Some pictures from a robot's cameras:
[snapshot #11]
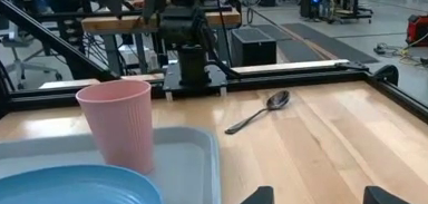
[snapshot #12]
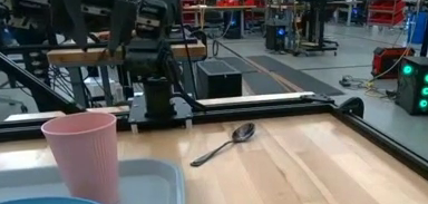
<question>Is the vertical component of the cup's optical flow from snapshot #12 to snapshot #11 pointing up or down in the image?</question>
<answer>Up</answer>
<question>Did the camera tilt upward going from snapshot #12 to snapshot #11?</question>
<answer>No</answer>
